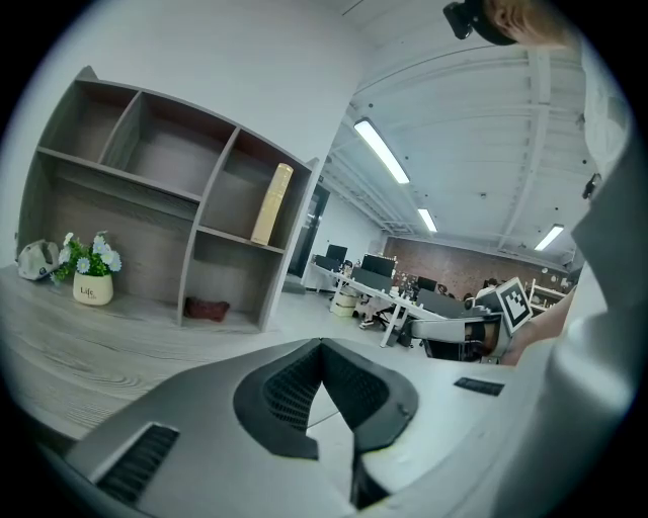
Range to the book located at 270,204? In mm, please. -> It's roughly 377 mm from the lens.
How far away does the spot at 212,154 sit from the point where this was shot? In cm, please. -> I'd estimate 36.8 cm.
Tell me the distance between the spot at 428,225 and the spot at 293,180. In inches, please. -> Roughly 158.4 in in a straight line.
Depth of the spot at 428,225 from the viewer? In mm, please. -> The depth is 3402 mm.
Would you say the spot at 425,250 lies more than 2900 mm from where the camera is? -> Yes.
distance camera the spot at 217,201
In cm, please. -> Roughly 41.9 cm from the viewpoint.
